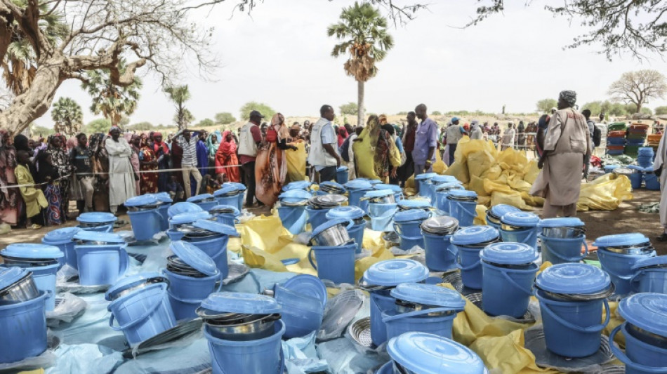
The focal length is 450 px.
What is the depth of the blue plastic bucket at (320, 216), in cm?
494.5
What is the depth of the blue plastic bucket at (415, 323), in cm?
224.2
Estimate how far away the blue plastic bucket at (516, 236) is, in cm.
379.1
